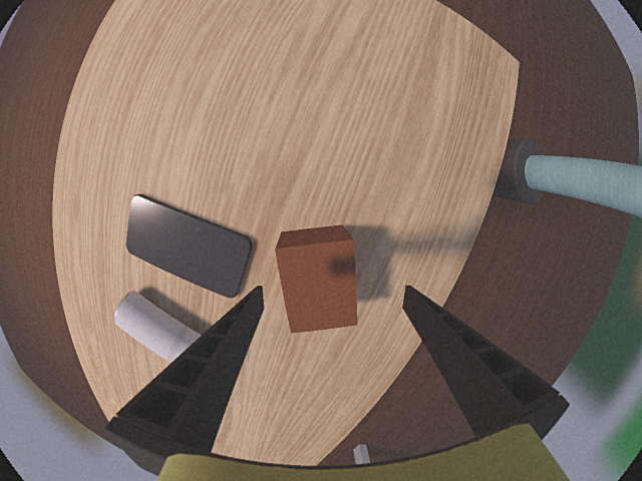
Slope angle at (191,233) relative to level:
0 degrees
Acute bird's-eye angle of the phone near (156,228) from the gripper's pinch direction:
22 degrees
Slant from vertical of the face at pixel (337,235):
0 degrees
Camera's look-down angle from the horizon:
73 degrees
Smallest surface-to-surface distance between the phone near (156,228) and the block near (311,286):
0.031m
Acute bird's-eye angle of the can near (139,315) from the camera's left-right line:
34 degrees
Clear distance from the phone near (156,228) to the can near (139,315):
0.044m
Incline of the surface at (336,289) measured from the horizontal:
0 degrees
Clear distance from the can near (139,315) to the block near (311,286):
0.111m
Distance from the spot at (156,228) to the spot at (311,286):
0.180m
